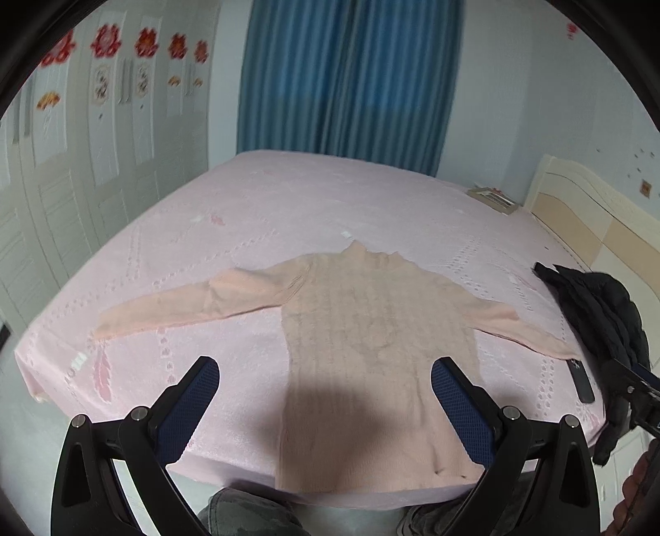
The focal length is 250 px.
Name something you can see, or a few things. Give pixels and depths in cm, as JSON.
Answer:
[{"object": "pink bed", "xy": [289, 206], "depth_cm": 81.3}, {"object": "small peach knit sweater", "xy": [371, 330], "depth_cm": 43.1}]

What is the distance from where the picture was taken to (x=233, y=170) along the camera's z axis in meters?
1.138

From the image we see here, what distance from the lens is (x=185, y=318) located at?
40.3cm

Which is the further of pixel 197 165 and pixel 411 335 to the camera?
pixel 197 165

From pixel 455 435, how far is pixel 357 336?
0.228m

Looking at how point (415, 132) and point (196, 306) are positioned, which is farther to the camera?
point (415, 132)

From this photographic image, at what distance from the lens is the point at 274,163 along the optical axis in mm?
1293

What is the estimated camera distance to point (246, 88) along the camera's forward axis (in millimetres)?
1687

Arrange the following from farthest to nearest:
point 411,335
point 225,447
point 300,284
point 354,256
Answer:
point 354,256 > point 300,284 > point 411,335 > point 225,447

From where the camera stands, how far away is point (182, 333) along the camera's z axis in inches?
14.94

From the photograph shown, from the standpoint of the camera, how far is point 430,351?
0.405 metres

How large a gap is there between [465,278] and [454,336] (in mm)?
258

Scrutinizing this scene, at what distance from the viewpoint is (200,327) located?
0.395 m

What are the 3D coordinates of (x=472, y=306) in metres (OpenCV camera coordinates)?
(0.337, 0.047, 0.518)

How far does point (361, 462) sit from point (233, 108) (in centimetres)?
268.3

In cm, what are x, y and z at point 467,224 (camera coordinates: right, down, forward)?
(61.5, -26.9, 96.0)

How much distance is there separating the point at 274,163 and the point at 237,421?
1.326 metres

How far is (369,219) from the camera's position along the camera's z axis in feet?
2.686
